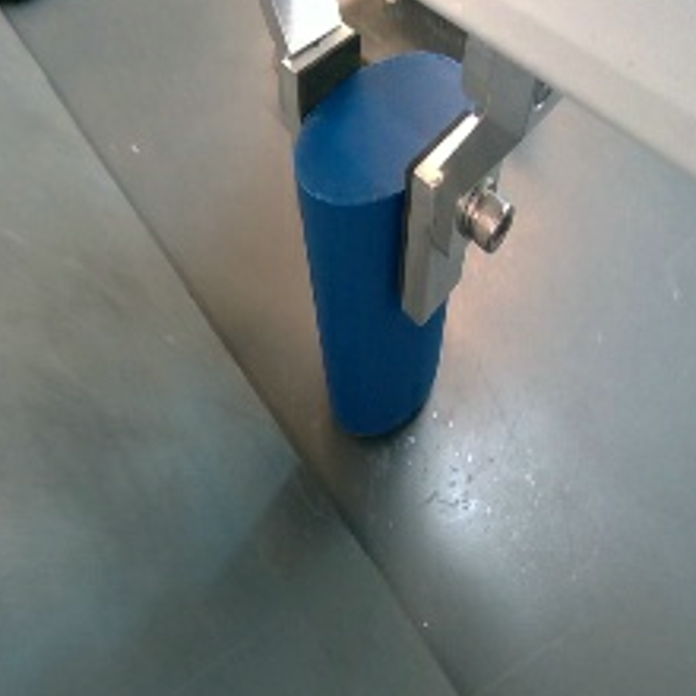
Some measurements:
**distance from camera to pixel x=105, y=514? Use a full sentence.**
The depth of pixel x=105, y=514 is 13.3 cm.

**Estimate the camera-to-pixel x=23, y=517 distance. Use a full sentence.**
The camera sees pixel x=23, y=517 at a depth of 12.1 cm.

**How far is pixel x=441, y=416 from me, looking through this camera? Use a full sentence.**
Pixel x=441, y=416 sits 21.1 cm from the camera.

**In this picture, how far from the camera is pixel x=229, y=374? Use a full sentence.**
The range from the camera to pixel x=229, y=374 is 20.3 cm.

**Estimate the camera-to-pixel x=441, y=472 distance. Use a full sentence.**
Pixel x=441, y=472 has a depth from the camera of 20.1 cm.

